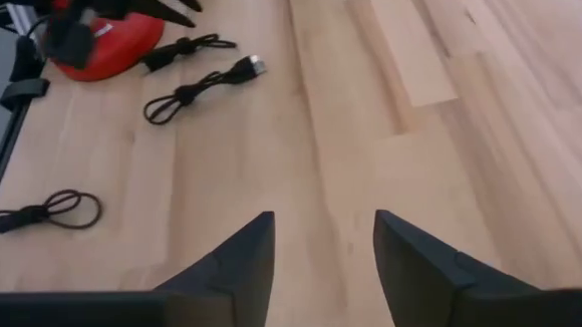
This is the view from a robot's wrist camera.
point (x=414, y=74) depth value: 31.5 cm.
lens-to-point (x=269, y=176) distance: 28.9 cm.
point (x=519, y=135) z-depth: 26.4 cm.
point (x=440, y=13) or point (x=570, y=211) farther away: Point (x=440, y=13).
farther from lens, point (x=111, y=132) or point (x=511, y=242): Point (x=111, y=132).
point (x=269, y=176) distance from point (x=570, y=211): 23.0 cm.
